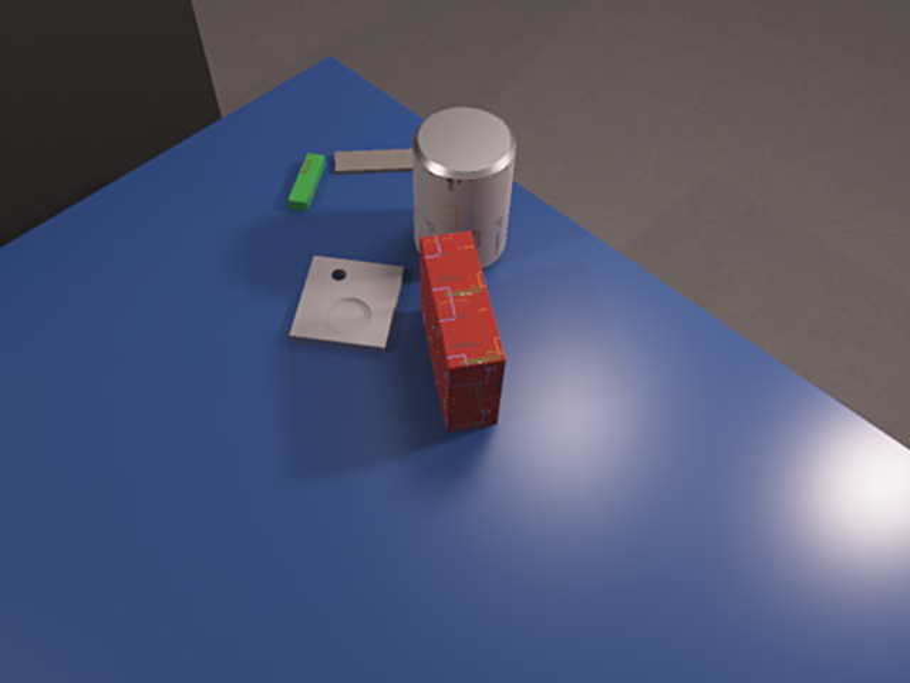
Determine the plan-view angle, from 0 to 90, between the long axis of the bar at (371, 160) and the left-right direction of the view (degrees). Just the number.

5

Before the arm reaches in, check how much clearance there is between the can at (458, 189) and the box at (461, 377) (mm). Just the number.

27

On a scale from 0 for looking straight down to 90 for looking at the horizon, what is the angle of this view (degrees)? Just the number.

34

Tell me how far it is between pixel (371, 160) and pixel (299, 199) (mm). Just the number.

79

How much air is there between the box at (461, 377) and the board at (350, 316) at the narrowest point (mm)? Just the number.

19

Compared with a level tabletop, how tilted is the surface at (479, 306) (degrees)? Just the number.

0

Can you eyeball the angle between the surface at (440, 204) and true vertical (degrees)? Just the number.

0

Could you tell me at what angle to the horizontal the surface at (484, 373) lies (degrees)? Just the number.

90

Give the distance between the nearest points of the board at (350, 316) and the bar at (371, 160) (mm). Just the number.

98

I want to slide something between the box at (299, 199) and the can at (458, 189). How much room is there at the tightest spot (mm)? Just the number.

94

